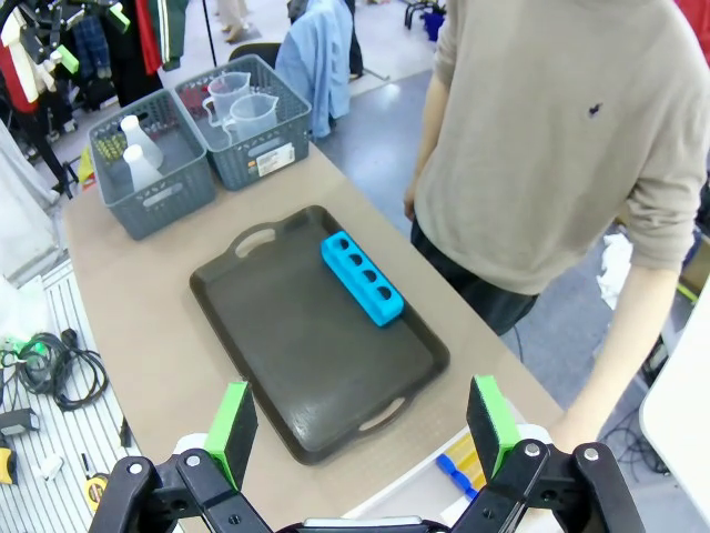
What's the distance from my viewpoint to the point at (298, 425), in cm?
57.5
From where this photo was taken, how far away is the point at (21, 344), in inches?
27.4
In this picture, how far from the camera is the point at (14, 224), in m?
1.450
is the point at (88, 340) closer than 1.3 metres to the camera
yes
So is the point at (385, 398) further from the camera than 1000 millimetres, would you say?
no
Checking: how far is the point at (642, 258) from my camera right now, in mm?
433
